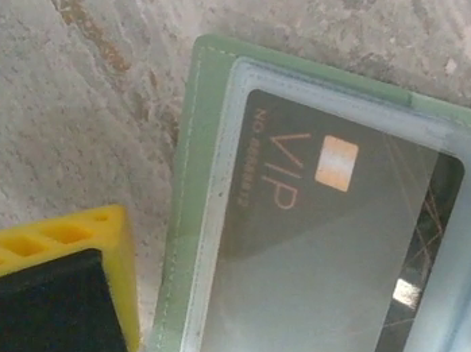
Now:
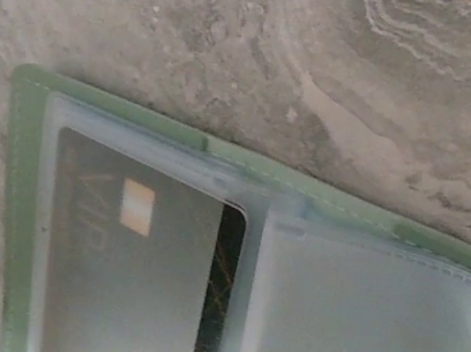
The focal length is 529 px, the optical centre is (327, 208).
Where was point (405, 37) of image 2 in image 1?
out of view
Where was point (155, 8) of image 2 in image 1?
out of view
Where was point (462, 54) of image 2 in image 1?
out of view
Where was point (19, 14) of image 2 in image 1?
out of view
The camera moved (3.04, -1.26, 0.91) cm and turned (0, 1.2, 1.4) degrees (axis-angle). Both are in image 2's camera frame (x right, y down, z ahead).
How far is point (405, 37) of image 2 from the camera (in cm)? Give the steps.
Same point in image 1: out of view, so can't triangulate
Depth ≈ 9.1 cm
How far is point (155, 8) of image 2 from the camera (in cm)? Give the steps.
Same point in image 1: out of view, so can't triangulate
Depth ≈ 11.5 cm
